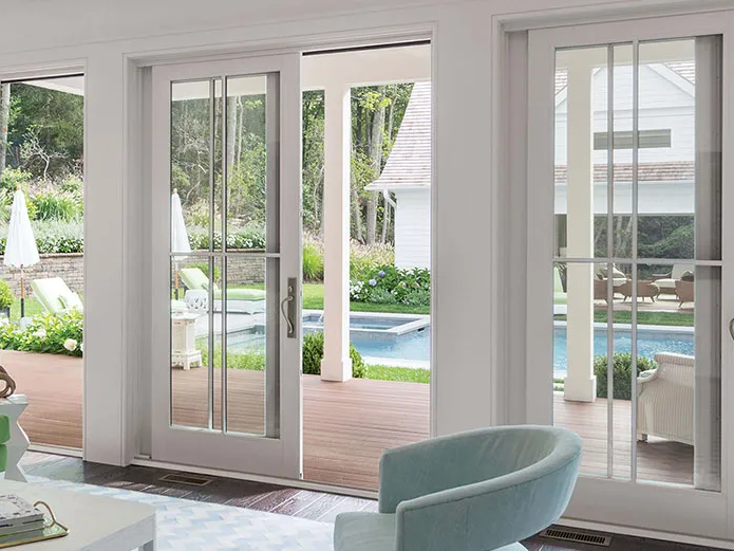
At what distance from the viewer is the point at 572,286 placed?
3.62 meters

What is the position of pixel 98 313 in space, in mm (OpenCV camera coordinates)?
(-1492, 211, 4456)

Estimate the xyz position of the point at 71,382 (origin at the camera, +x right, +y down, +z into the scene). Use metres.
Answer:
(-2.72, 0.98, 7.36)

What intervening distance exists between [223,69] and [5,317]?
7.10m

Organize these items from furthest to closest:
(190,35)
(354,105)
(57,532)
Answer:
(354,105) > (190,35) > (57,532)

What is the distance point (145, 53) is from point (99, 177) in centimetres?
72

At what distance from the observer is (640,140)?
350 centimetres

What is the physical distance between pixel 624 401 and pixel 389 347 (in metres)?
7.60

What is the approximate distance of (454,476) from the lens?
2.51 m

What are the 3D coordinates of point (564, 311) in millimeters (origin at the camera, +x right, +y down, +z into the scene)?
(884, 161, 3629)

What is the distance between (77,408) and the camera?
6.10 metres

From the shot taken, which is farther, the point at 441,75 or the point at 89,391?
the point at 89,391

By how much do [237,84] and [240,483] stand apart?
2075 millimetres

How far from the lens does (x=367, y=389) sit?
6.97 m

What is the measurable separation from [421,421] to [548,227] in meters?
2.48

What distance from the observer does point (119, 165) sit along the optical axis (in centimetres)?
438

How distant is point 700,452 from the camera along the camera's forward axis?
3391 millimetres

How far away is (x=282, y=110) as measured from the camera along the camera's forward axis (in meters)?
4.14

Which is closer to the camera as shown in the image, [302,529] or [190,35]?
[302,529]

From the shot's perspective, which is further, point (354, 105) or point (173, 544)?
point (354, 105)

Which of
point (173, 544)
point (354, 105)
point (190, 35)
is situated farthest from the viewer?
point (354, 105)

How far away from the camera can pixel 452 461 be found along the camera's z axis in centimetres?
252

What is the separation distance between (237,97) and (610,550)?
111 inches
